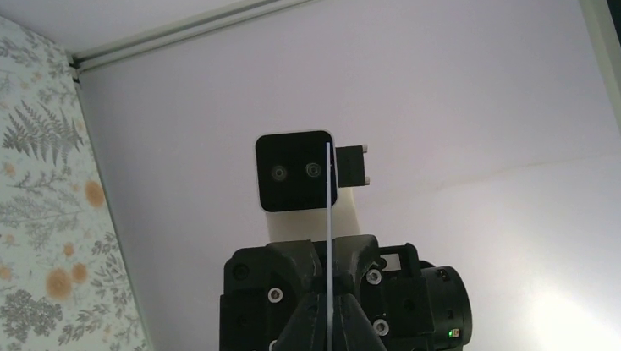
Say the depth of pixel [145, 138].
a) 726 mm b) 2938 mm c) 1461 mm d) 5910 mm
-> a
From the camera, how far is pixel [456, 6]?
a) 1470 mm b) 676 mm
-> b
What depth would a depth sensor at the camera report for pixel [608, 331]?
a) 1026 mm b) 1619 mm c) 650 mm
-> c
Camera distance of pixel [183, 325]?
a) 441 mm b) 1181 mm c) 721 mm d) 1933 mm
-> c
distance camera pixel [184, 199]
a) 722 mm b) 397 mm c) 1311 mm
-> a
